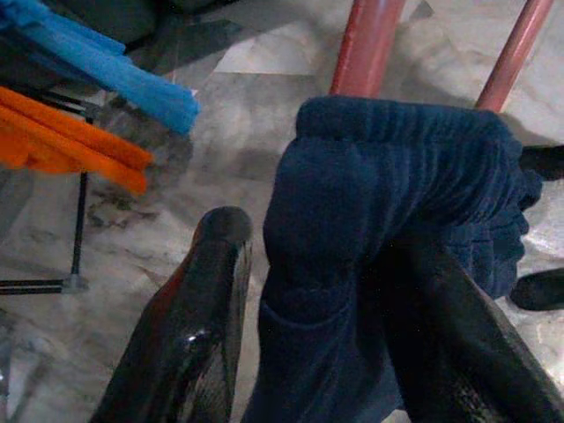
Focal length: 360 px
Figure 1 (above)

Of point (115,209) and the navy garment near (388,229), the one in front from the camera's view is the navy garment near (388,229).
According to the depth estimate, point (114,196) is 1.108 m from the camera.
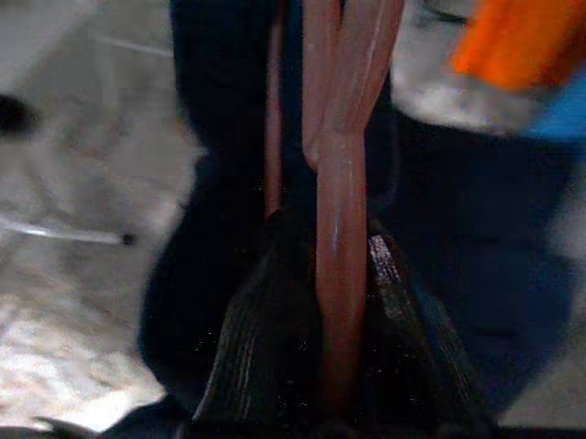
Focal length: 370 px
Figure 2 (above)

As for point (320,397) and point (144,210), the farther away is point (144,210).
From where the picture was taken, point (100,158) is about 1.005 m away.
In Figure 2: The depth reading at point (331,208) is 0.064 m.
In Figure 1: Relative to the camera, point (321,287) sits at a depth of 0.072 m.
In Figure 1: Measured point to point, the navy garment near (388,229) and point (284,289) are 0.025 m apart.
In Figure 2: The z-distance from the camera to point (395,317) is 0.059 m.
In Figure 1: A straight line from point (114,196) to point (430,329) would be 1.185 m long.
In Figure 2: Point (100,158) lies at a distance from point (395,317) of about 1.104 m.
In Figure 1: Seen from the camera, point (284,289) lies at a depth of 0.074 m.
